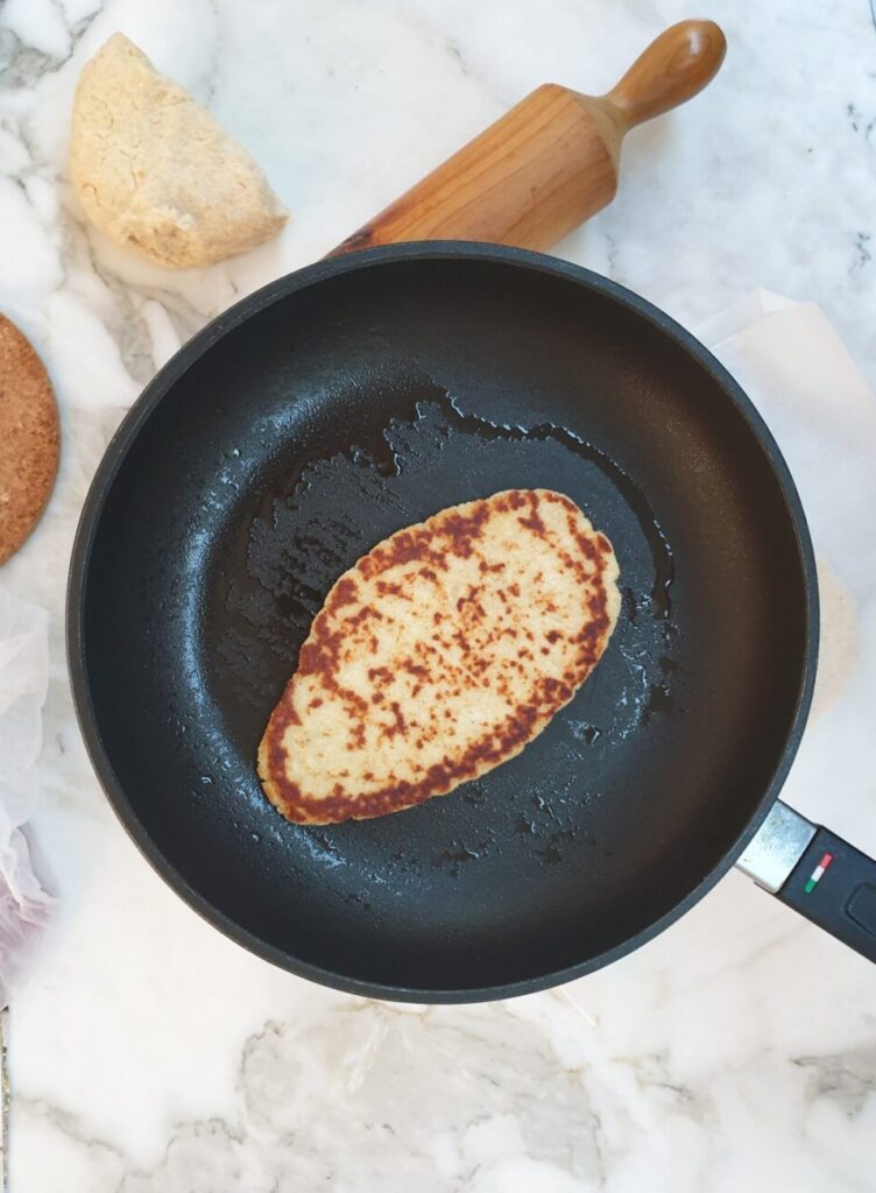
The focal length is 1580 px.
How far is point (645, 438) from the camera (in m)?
0.657
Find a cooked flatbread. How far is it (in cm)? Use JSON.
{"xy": [442, 657], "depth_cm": 64.2}
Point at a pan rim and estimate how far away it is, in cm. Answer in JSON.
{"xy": [167, 385], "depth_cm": 59.3}
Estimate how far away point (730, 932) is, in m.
0.669
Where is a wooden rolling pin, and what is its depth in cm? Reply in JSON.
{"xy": [548, 153], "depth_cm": 62.1}
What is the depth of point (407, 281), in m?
0.636
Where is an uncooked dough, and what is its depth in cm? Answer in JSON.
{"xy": [163, 164], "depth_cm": 61.4}
